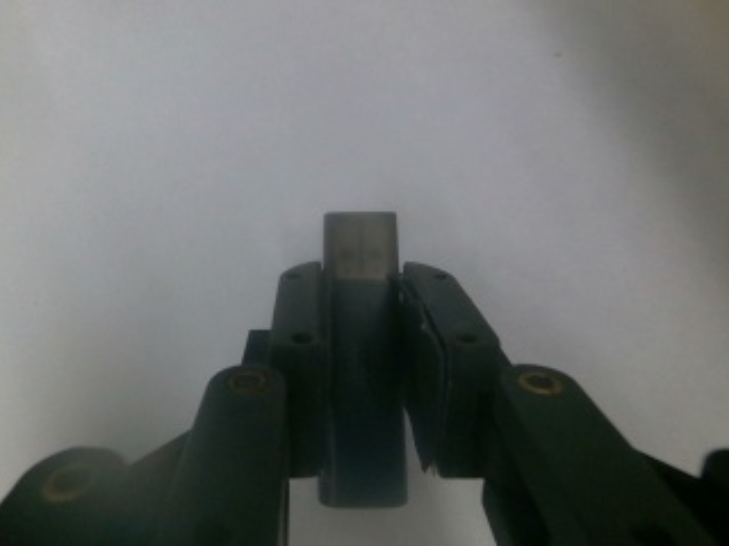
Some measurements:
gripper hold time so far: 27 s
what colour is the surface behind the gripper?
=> It's a pale greyish white.
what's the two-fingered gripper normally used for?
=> grasping and holding objects
What depth does the camera see the spot at 306,349 at?
=> It's about 7.2 centimeters away.
Which one's further back, the spot at 21,42 or the small grey block seen at 361,342?
=> The spot at 21,42 is deeper.
What's the z-distance of the spot at 509,96 from the camera?
=> The spot at 509,96 sits about 16.2 centimeters away.
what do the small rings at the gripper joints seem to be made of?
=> They look like brass or a similar metal.
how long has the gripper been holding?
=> It's been holding for 27 s.
